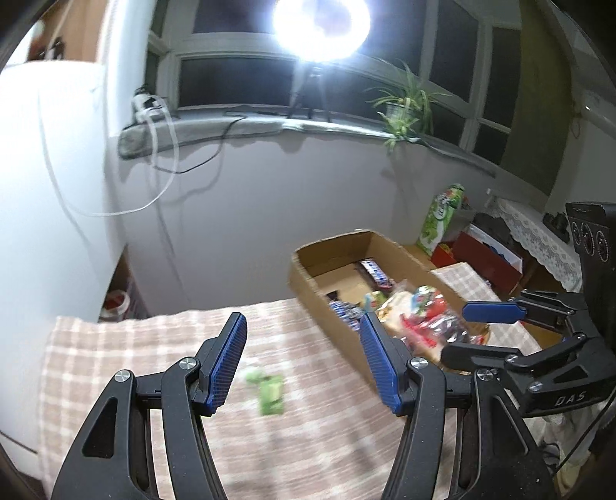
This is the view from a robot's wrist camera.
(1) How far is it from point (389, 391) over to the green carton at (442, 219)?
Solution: 90.8 cm
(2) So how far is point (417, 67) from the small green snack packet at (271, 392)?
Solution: 184.4 cm
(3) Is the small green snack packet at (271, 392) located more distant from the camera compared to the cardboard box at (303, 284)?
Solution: no
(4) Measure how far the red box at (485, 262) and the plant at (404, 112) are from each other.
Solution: 57.7 cm
